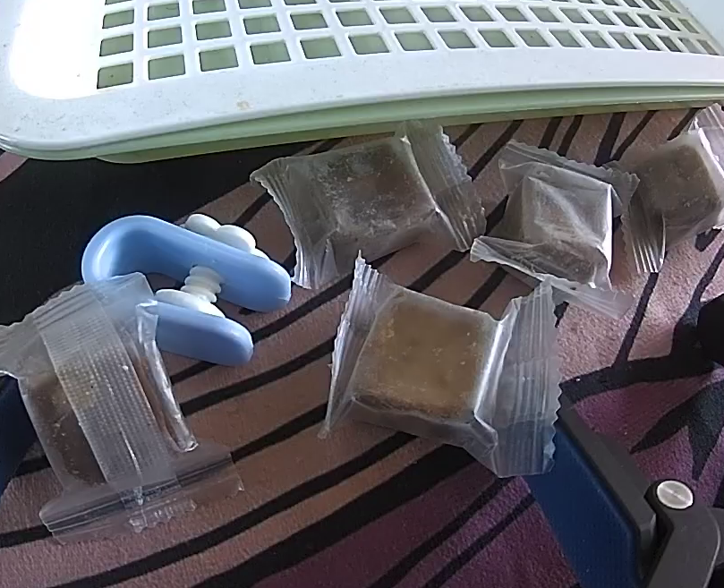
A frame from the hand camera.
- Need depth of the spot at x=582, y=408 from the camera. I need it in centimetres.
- 12.3 cm
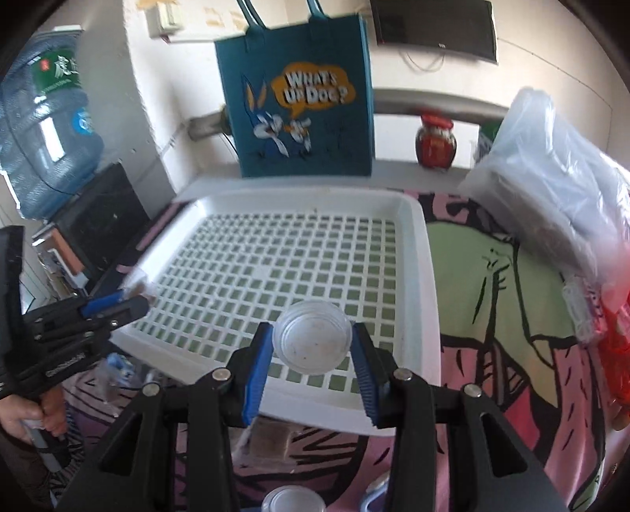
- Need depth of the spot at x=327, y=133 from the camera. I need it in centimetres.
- 36.6 cm
